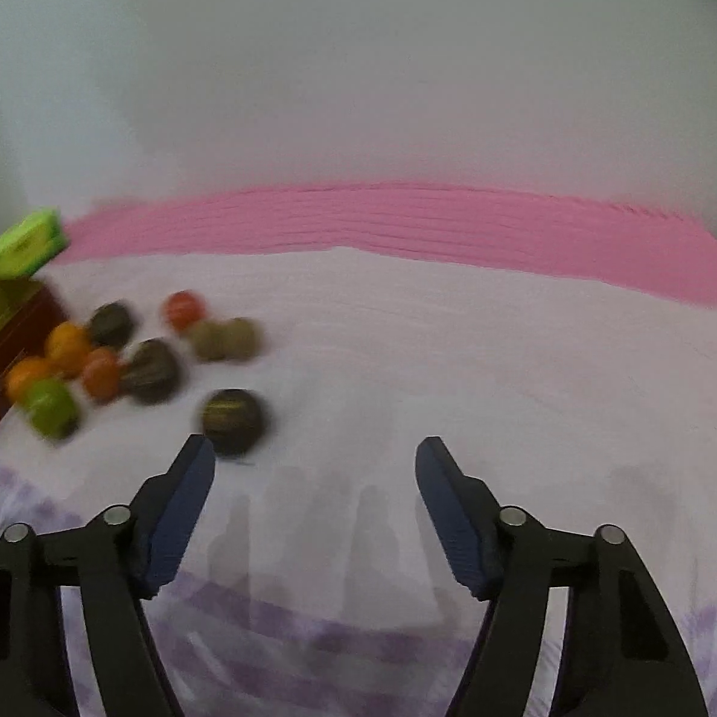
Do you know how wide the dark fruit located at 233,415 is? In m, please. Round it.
Somewhere near 0.03 m.
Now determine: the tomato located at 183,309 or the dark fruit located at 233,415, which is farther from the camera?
The tomato lies farther out.
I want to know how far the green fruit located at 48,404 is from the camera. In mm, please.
About 178 mm from the camera.
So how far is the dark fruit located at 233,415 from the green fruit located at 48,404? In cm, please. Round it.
I'd say 12 cm.
